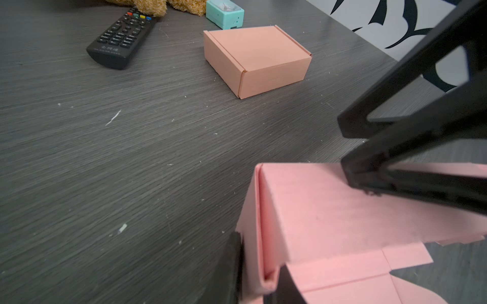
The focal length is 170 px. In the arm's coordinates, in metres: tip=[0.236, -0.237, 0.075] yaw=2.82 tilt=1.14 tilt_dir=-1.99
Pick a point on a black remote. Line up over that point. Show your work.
Black remote: pixel (114, 48)
Going straight down, the gripper lands at: (248, 243)
Error right in the picture ≈ -0.169 m
Error up in the picture ≈ 0.211 m
Picture right, in the arm's axes = (cos(yaw), sin(yaw)) = (cos(2.82), sin(2.82)) = (-0.949, 0.316)
Picture up, in the arm's axes = (-sin(yaw), cos(yaw)) = (-0.316, -0.949)
Move = error right × picture right + error up × picture up = -0.169 × (-0.949, 0.316) + 0.211 × (-0.316, -0.949) = (0.094, -0.254) m
New position = tip + move = (0.236, -0.237) + (0.094, -0.254) = (0.330, -0.491) m
Distance to move = √(0.094² + (-0.254)²) = 0.271 m
Lined up to begin with (within 0.02 m)? 0.271 ≥ 0.02, so no
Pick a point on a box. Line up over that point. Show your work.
Box: pixel (259, 60)
Going straight down, the gripper lands at: (248, 243)
Error right in the picture ≈ 0.021 m
Error up in the picture ≈ 0.220 m
Picture right, in the arm's axes = (cos(yaw), sin(yaw)) = (cos(2.82), sin(2.82)) = (-0.949, 0.316)
Picture up, in the arm's axes = (-sin(yaw), cos(yaw)) = (-0.316, -0.949)
Move = error right × picture right + error up × picture up = 0.021 × (-0.949, 0.316) + 0.220 × (-0.316, -0.949) = (-0.089, -0.202) m
New position = tip + move = (0.236, -0.237) + (-0.089, -0.202) = (0.147, -0.439) m
Distance to move = √((-0.089)² + (-0.202)²) = 0.221 m
Lined up to begin with (within 0.02 m)? 0.221 ≥ 0.02, so no
